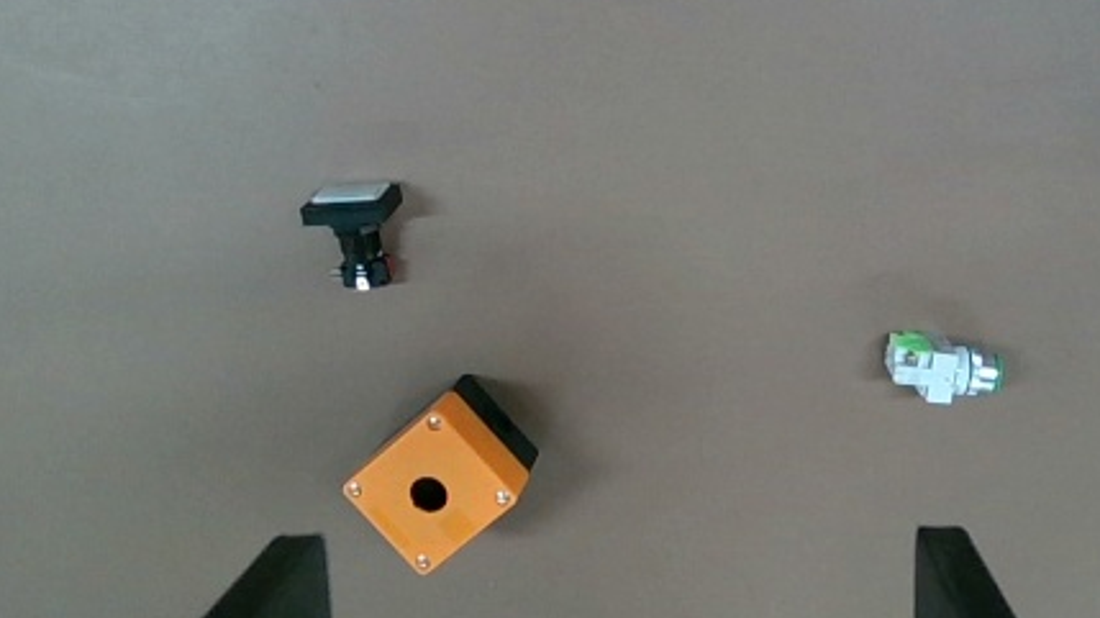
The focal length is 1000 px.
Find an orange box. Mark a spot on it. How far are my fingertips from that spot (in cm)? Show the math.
Where the fingertips would meet: at (627, 553), depth ≈ 16.4 cm
Orange box: at (452, 473), depth ≈ 56.0 cm
Ahead = object depth - fingertip depth = 56.0 - 16.4 = 39.6 cm
Right of the fingertips ≈ -12.4 cm
Down from the fingertips ≈ 10.5 cm
Distance = √(ahead² + right² + down²) = √(39.6² + (-12.4)² + 10.5²) = 42.8 cm
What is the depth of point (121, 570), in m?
0.655
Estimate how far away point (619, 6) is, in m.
0.575
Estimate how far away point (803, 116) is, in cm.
57.9
